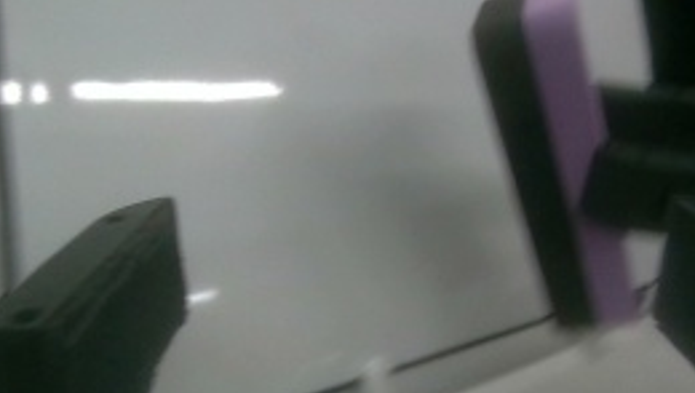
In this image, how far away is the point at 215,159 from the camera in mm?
204

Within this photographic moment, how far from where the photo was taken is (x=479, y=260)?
10.97 inches

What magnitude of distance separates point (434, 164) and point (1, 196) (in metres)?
0.172

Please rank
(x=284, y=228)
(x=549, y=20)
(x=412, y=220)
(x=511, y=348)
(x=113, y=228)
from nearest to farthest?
1. (x=113, y=228)
2. (x=549, y=20)
3. (x=284, y=228)
4. (x=412, y=220)
5. (x=511, y=348)

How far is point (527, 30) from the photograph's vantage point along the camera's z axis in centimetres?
14.8

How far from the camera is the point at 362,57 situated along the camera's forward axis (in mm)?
248

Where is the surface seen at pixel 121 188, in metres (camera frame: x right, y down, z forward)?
(-0.071, -0.003, 0.185)

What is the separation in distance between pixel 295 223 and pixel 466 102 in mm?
116

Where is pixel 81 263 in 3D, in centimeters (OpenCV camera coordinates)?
(-3.5, 0.9, 7.7)

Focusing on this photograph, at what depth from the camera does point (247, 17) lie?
217 millimetres

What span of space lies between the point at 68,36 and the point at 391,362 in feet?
0.553

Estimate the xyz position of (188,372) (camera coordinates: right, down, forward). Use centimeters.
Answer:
(-5.2, 5.7, 19.1)

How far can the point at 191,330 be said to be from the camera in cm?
19.3

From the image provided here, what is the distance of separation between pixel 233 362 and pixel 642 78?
34.5 cm

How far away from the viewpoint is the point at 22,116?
0.172 meters

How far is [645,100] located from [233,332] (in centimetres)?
16.6

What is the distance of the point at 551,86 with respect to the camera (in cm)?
15.3

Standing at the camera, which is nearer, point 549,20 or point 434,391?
point 549,20

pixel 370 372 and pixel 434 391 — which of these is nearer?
pixel 370 372

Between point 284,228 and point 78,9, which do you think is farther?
point 284,228

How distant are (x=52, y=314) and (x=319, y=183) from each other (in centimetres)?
16.7

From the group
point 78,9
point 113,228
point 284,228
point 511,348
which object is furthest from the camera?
point 511,348

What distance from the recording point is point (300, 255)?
22.0 cm
